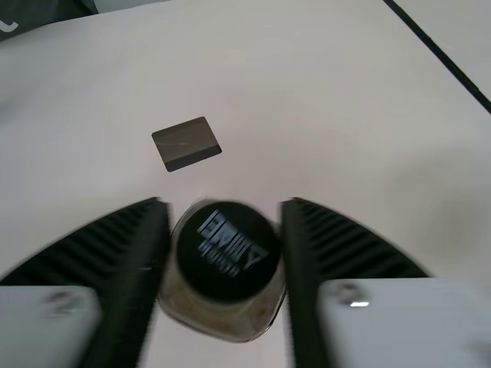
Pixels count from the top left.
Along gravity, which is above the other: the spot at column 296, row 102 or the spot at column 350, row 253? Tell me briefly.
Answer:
The spot at column 350, row 253 is higher.
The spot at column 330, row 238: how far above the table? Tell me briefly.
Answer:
It's 190 millimetres up.
